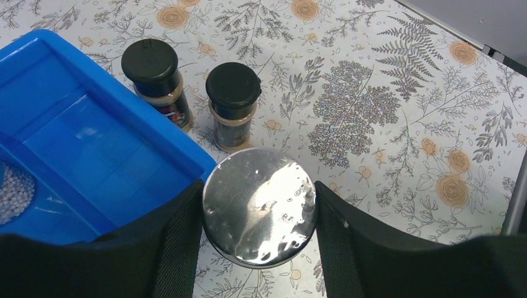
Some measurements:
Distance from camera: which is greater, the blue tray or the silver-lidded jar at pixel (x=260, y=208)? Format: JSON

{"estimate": "blue tray"}

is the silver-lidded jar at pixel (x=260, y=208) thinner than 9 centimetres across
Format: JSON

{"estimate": true}

